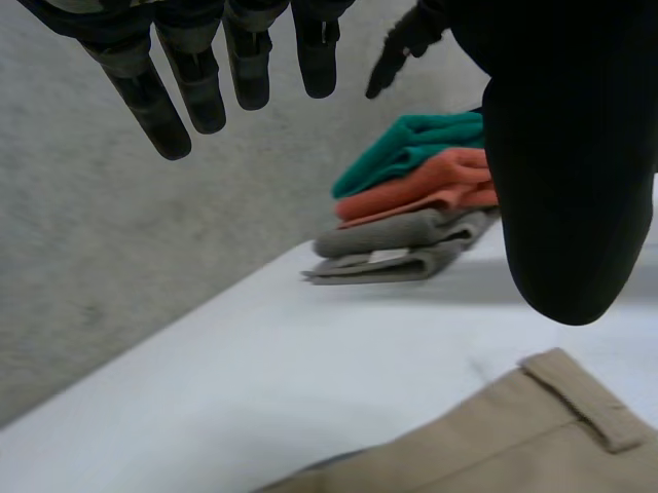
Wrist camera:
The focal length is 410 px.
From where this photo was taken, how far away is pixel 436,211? 45.8 centimeters
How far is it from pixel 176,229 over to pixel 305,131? 40.7 centimeters
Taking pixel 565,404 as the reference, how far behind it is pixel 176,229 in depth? 45.3 centimeters
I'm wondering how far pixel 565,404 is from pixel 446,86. 114.7 centimeters
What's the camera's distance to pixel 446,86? 117.8 centimeters
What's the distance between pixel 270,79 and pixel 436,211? 56.3 centimeters
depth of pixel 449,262 43.9 centimeters
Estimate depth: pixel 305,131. 92.1 centimeters
